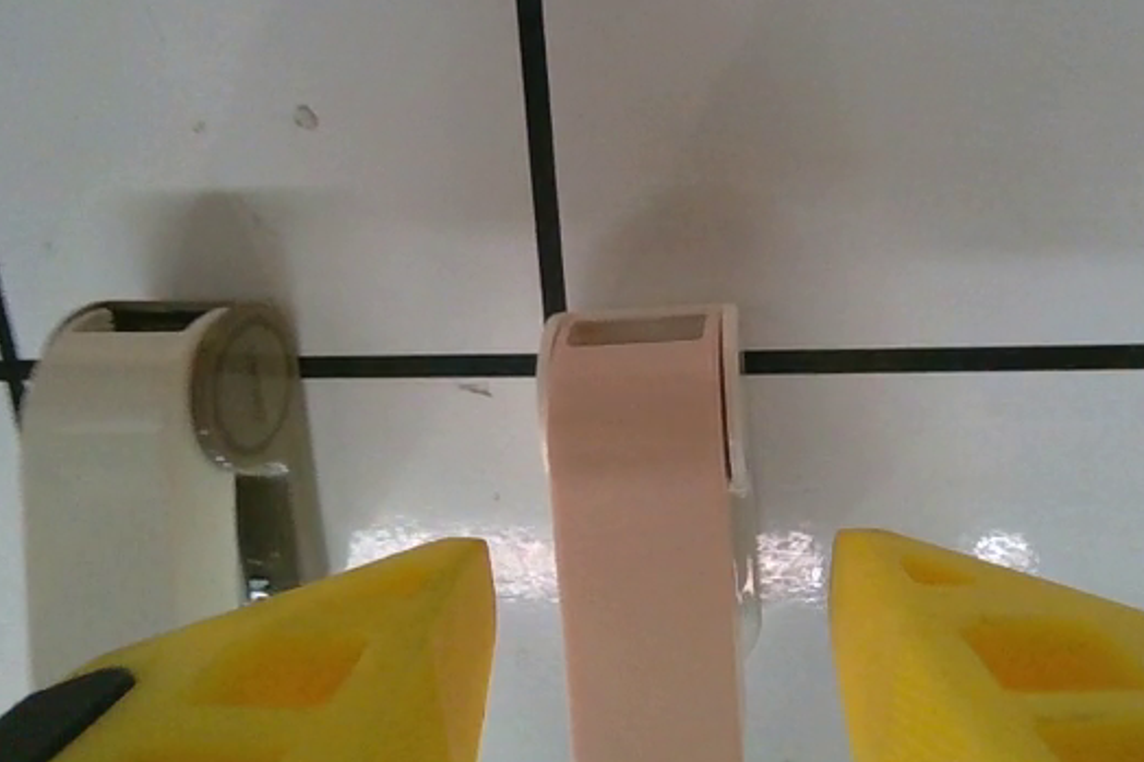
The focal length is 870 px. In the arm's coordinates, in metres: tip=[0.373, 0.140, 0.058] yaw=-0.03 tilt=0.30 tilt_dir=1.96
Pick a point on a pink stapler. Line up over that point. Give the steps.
Pink stapler: at (645, 538)
Spot straight below the gripper: (670, 522)
Offset right in the image ≈ -0.003 m
Offset up in the image ≈ -0.002 m
Image right, in the arm's axes = (cos(yaw), sin(yaw)) = (cos(-0.03), sin(-0.03)) = (1.000, -0.030)
Image up, in the arm's axes = (-sin(yaw), cos(yaw)) = (0.030, 1.000)
Move = offset right · image right + offset up · image up = -0.003 · (1.000, -0.030) + (-0.002) · (0.030, 1.000) = (-0.003, -0.002) m
Target = tip + move = (0.373, 0.140) + (-0.003, -0.002) = (0.370, 0.138) m
Length of the move = √((-0.003)² + (-0.002)²) = 0.004 m
Lined up before moving (within 0.02 m)? 0.004 < 0.02, so yes
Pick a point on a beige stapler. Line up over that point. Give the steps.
Beige stapler: at (127, 472)
Spot straight below the gripper: (670, 522)
Offset right in the image ≈ -0.074 m
Offset up in the image ≈ 0.003 m
Image right, in the arm's axes = (cos(yaw), sin(yaw)) = (cos(-0.03), sin(-0.03)) = (1.000, -0.030)
Image up, in the arm's axes = (-sin(yaw), cos(yaw)) = (0.030, 1.000)
Move = offset right · image right + offset up · image up = -0.074 · (1.000, -0.030) + 0.003 · (0.030, 1.000) = (-0.074, 0.005) m
Target = tip + move = (0.373, 0.140) + (-0.074, 0.005) = (0.299, 0.145) m
Length of the move = √((-0.074)² + 0.005²) = 0.074 m
Lined up before moving (within 0.02 m)? 0.074 ≥ 0.02, so no
